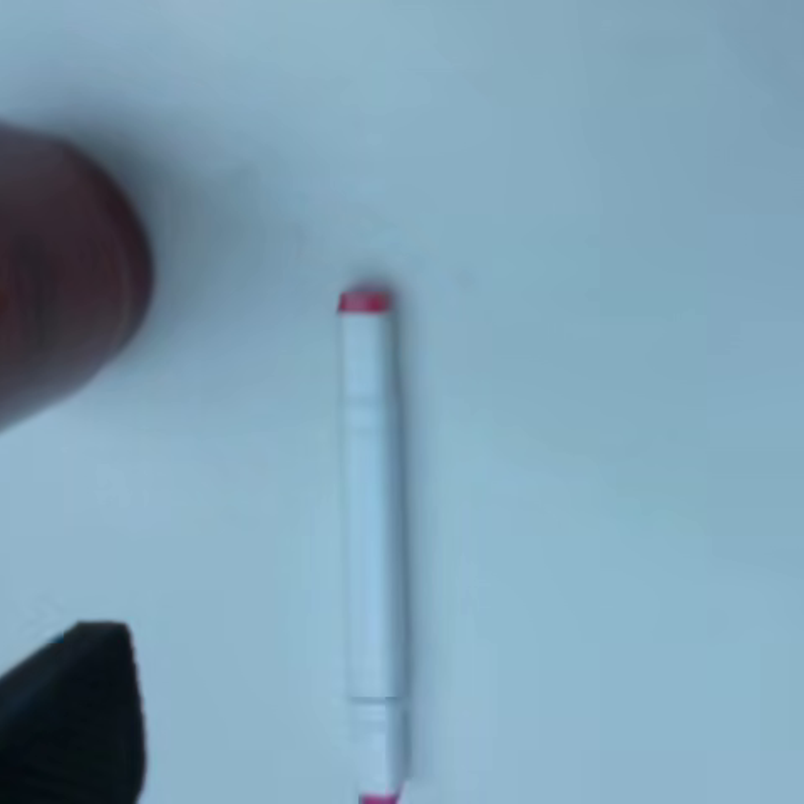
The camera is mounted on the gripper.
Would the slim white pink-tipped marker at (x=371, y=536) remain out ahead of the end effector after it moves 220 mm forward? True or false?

false

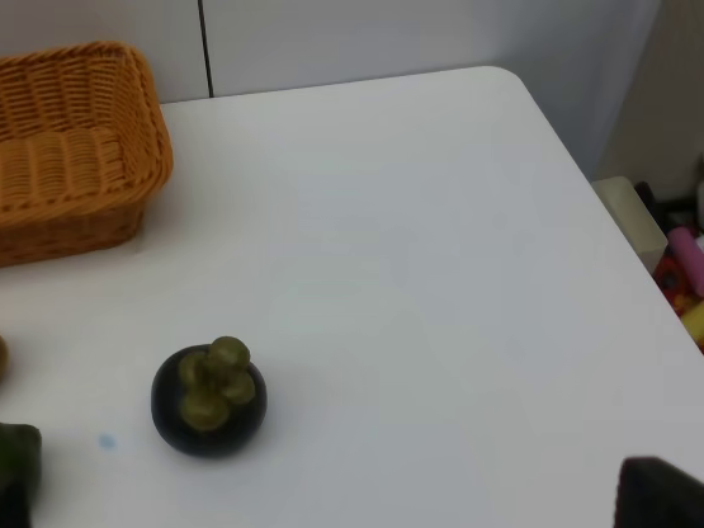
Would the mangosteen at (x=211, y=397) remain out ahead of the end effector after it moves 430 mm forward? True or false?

false

